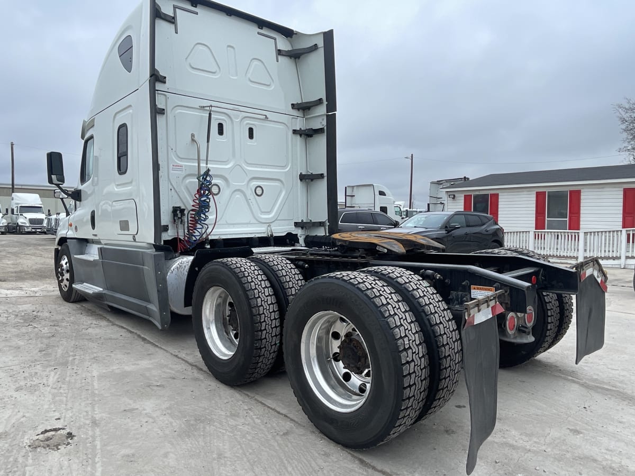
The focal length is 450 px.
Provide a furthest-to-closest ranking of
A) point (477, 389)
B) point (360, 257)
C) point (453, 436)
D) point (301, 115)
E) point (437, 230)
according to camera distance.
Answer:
point (437, 230), point (301, 115), point (360, 257), point (453, 436), point (477, 389)

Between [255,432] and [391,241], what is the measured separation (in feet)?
5.93

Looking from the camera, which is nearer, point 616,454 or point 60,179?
point 616,454

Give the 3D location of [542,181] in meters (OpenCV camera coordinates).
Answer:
(9.35, -2.36, 18.88)

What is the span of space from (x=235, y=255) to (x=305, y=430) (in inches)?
96.5

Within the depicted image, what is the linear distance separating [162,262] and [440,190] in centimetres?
2064

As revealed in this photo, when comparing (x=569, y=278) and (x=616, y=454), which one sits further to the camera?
(x=569, y=278)

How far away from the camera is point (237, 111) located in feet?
17.6

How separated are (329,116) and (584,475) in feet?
14.4

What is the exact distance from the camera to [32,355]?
15.2 ft

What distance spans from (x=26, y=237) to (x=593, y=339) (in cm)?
3074

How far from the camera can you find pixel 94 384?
3.85 m

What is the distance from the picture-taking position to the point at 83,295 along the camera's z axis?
23.9 feet

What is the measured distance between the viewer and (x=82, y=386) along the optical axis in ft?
12.5

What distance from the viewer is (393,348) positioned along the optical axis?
96.2 inches

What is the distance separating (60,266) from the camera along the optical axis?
24.5 feet

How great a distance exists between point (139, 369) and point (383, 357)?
2731mm

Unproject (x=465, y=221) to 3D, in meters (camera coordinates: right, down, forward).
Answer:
(3.95, -0.44, 12.10)

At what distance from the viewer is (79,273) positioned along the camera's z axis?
6656 millimetres

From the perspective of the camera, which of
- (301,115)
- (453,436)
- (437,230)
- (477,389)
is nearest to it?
(477,389)

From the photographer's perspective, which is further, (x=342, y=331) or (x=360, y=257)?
(x=360, y=257)

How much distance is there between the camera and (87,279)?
644 cm

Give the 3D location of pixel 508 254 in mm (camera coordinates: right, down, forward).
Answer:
(1620, 141, 3848)
